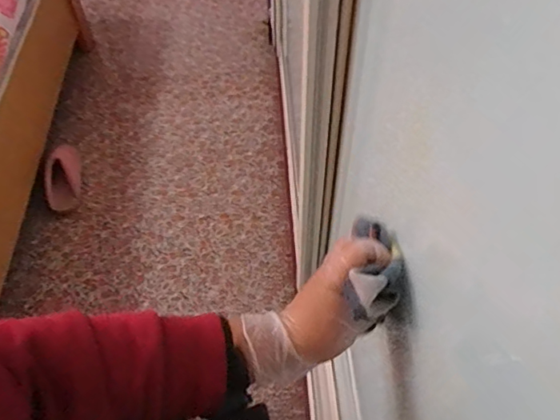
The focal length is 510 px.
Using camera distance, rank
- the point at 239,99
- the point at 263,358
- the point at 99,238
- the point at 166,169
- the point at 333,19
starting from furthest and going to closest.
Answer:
the point at 239,99, the point at 166,169, the point at 99,238, the point at 333,19, the point at 263,358

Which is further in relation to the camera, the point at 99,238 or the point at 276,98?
the point at 276,98

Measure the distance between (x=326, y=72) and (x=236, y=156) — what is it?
0.898m

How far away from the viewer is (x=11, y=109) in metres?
1.209

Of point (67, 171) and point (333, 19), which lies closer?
point (333, 19)

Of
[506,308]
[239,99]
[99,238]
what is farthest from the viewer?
[239,99]

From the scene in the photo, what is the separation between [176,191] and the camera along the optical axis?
4.714ft

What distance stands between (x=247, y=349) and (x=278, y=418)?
2.589 feet

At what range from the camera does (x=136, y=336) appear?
1.194 ft

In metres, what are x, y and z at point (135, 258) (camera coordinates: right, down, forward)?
(-0.371, 0.125, 1.304)

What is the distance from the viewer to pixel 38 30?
1439 millimetres

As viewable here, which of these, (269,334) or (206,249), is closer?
(269,334)

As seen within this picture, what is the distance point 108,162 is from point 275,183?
49.8 centimetres

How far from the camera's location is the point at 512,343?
39.71 inches

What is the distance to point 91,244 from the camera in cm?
131.5

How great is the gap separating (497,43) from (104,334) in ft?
3.004

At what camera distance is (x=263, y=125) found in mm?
1579

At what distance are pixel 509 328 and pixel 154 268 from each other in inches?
32.77

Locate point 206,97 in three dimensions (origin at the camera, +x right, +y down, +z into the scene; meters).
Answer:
(-0.243, -0.371, 1.674)

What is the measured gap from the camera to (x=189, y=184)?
1.451m

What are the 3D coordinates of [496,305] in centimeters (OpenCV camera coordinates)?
(44.2, 19.5, 104.0)

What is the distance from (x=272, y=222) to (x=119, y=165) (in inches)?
19.31

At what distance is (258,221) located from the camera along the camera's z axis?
1.385 metres
